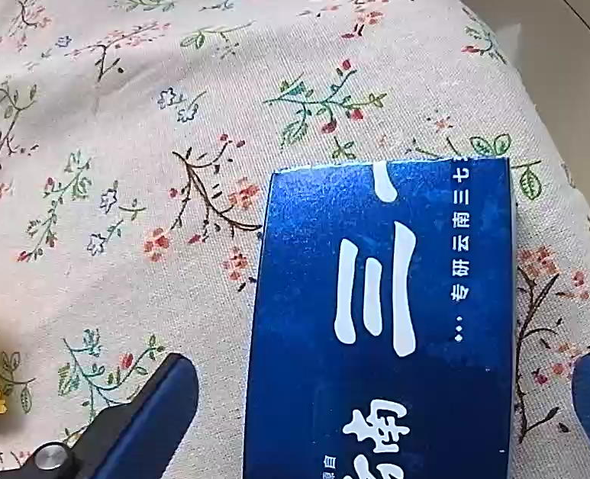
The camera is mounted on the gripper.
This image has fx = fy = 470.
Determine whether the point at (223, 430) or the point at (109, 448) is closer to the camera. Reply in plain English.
The point at (109, 448) is closest.
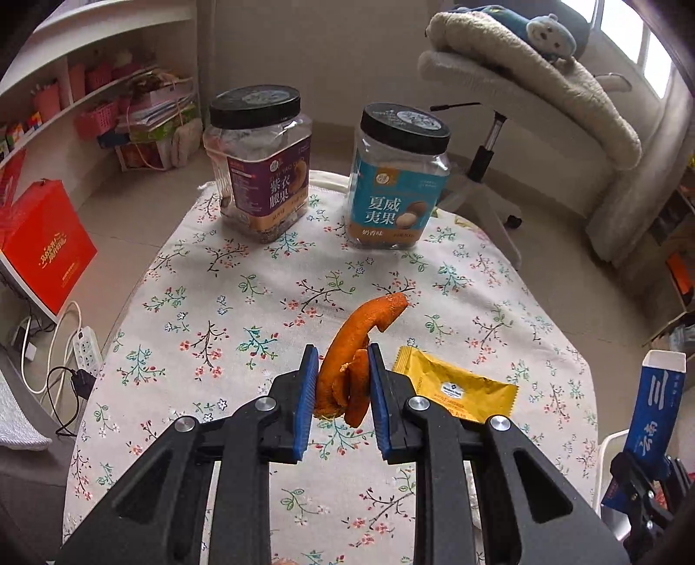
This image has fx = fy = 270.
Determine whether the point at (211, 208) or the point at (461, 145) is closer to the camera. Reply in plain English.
The point at (211, 208) is closest.
